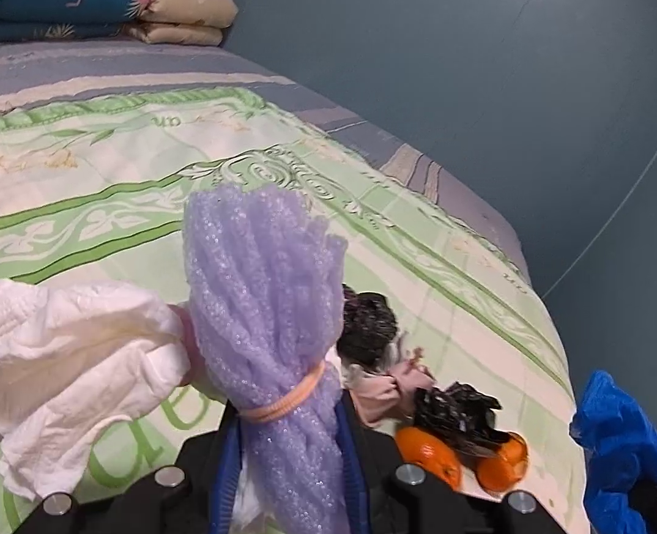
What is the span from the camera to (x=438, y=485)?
6.8cm

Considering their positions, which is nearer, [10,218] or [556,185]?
[10,218]

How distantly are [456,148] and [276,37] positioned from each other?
1.031 m

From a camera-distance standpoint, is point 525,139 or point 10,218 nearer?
point 10,218

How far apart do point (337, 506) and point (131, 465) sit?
0.137 m

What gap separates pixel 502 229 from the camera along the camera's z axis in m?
1.329

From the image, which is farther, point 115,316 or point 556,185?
point 556,185

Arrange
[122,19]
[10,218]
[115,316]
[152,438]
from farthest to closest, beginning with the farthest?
[122,19] > [10,218] > [152,438] > [115,316]

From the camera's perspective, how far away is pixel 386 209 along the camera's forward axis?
659 mm

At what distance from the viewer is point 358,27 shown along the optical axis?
4.945ft

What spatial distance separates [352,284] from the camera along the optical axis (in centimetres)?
41.9

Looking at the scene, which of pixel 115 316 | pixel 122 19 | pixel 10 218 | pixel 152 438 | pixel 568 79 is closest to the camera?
pixel 115 316

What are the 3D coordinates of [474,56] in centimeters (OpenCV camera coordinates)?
(66.0, -93.9, 138.8)

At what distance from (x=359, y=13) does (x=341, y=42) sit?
0.575 feet

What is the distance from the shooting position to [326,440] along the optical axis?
0.091 m

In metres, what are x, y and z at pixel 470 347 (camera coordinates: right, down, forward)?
(0.182, 0.097, 0.447)

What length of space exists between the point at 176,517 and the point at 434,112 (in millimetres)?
1751

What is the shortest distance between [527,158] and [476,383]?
4.730 feet

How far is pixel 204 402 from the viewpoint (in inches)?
8.73

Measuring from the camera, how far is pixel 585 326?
1.171 m

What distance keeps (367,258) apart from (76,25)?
127.8 cm

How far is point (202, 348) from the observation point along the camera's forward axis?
0.087m

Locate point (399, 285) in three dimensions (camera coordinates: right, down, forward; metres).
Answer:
(0.091, 0.022, 0.478)
